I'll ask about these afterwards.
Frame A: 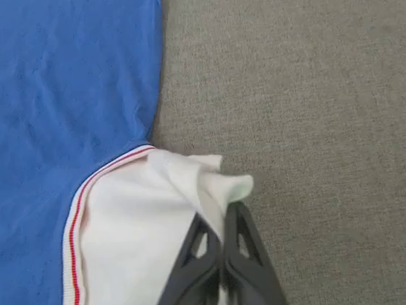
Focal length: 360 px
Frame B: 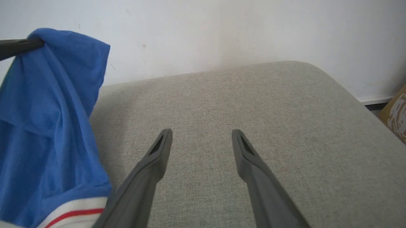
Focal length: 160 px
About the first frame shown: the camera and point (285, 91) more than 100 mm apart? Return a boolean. True
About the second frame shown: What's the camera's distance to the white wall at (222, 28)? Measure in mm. It's 422 mm away.
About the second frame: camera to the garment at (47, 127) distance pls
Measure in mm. The camera is 200 mm from the garment at (47, 127).
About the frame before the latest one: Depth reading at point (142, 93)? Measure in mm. Maybe 266 mm.
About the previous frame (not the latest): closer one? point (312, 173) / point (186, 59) Pretty sure it's point (312, 173).
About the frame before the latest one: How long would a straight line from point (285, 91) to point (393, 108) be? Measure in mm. They're about 72 mm apart.
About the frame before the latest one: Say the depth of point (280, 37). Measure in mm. Maybe 278 mm.
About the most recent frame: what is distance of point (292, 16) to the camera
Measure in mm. Somewhere near 402 mm.
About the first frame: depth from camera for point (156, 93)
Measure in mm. Roughly 264 mm from the viewpoint.
